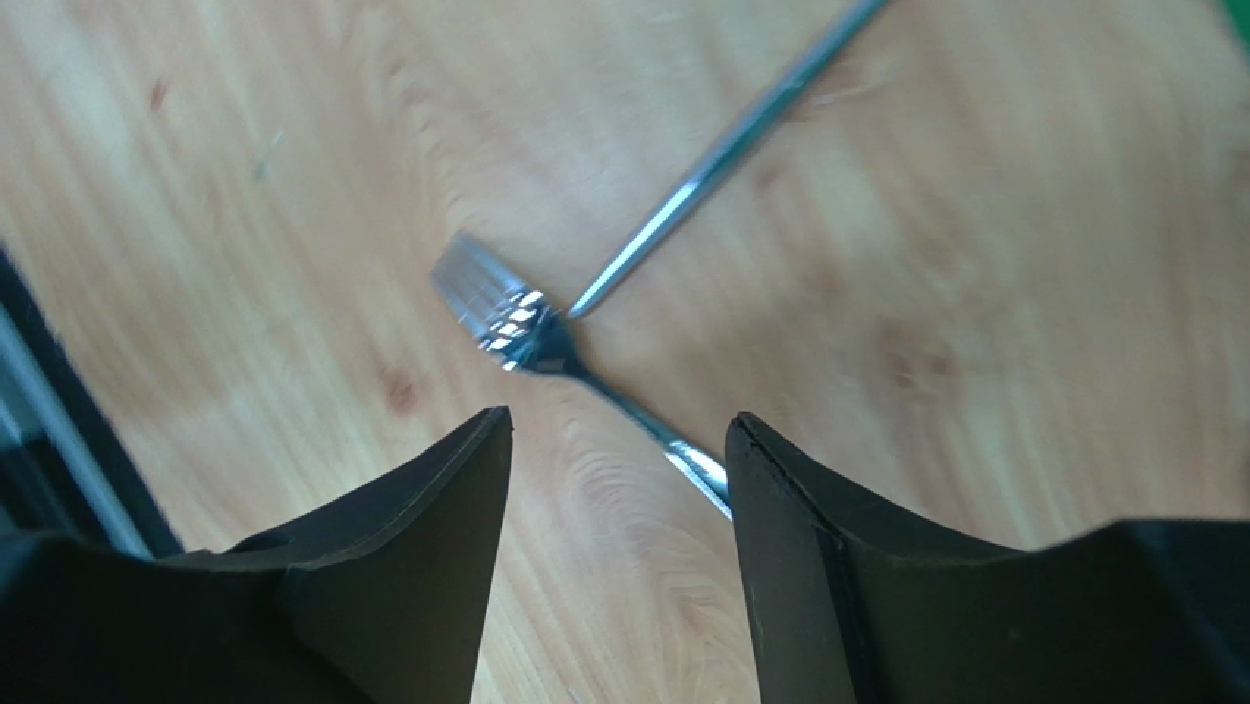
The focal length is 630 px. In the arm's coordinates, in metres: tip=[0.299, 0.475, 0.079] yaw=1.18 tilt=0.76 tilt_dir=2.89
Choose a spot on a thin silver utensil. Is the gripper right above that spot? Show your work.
Thin silver utensil: pixel (709, 172)
Going straight down, the gripper lands at: (640, 377)
Offset right in the image ≈ 0.022 m
Offset up in the image ≈ 0.065 m
Image right, in the arm's axes = (cos(yaw), sin(yaw)) = (cos(1.18), sin(1.18)) = (0.381, 0.925)
Image up, in the arm's axes = (-sin(yaw), cos(yaw)) = (-0.925, 0.381)
Move = offset right × image right + offset up × image up = 0.022 × (0.381, 0.925) + 0.065 × (-0.925, 0.381) = (-0.052, 0.045) m
New position = tip + move = (0.299, 0.475) + (-0.052, 0.045) = (0.247, 0.520) m
Distance to move = √((-0.052)² + 0.045²) = 0.069 m
Lined up (within 0.02 m)? 0.069 ≥ 0.02, so no
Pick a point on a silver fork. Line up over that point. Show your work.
Silver fork: pixel (501, 308)
Going straight down, the gripper lands at: (640, 377)
Offset right in the image ≈ -0.046 m
Offset up in the image ≈ 0.023 m
Image right, in the arm's axes = (cos(yaw), sin(yaw)) = (cos(1.18), sin(1.18)) = (0.381, 0.925)
Image up, in the arm's axes = (-sin(yaw), cos(yaw)) = (-0.925, 0.381)
Move = offset right × image right + offset up × image up = -0.046 × (0.381, 0.925) + 0.023 × (-0.925, 0.381) = (-0.039, -0.034) m
New position = tip + move = (0.299, 0.475) + (-0.039, -0.034) = (0.260, 0.441) m
Distance to move = √((-0.039)² + (-0.034)²) = 0.052 m
Lined up to begin with (within 0.02 m)? 0.052 ≥ 0.02, so no
